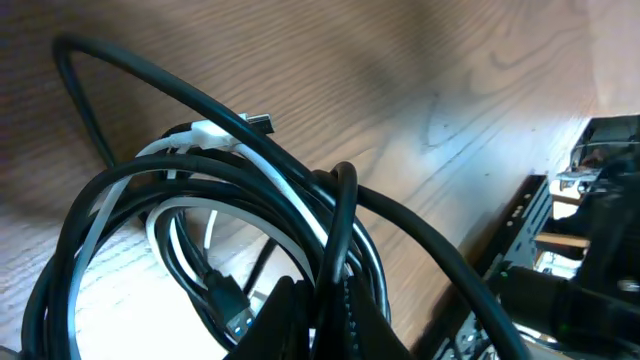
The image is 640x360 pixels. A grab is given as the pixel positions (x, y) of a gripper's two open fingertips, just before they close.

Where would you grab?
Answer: [[19, 50], [98, 69]]

